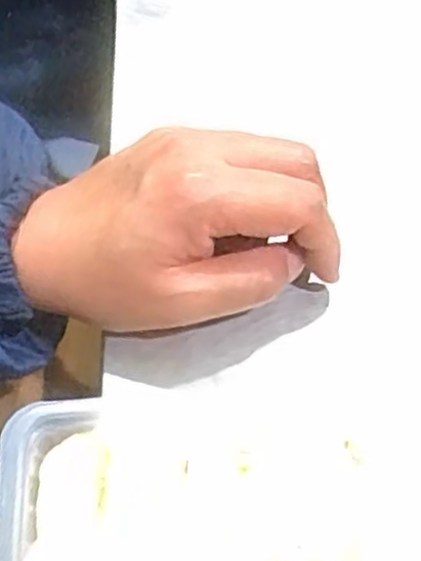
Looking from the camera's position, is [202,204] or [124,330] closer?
[202,204]

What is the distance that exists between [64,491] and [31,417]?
0.101ft

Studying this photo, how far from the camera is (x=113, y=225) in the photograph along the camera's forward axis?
0.929 ft

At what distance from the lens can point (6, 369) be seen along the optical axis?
331 mm

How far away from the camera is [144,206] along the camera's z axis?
28.1 cm

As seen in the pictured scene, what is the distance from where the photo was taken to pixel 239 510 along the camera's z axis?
0.872ft

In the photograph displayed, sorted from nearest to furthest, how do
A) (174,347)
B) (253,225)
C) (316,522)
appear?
(316,522) < (253,225) < (174,347)

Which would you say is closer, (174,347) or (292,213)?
(292,213)

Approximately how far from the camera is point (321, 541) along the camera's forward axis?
25.7 centimetres

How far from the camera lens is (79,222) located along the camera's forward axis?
294 mm

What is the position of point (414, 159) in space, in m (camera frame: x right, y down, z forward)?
(0.116, -0.069, 0.420)

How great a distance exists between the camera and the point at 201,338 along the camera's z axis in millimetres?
321

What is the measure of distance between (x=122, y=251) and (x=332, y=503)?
118mm

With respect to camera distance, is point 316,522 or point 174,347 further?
point 174,347

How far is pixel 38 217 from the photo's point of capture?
30.7cm

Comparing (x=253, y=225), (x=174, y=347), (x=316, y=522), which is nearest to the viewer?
(x=316, y=522)

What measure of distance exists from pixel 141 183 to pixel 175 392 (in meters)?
0.085

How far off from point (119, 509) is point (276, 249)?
0.120 meters

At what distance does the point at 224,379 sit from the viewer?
0.307 metres

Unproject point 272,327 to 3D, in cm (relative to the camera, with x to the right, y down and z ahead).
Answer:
(2.7, 2.0, 32.2)

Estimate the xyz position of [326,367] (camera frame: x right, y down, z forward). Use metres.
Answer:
(0.047, 0.035, 0.307)

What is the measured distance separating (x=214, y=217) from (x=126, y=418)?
0.277 feet

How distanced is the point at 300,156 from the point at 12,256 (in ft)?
0.411
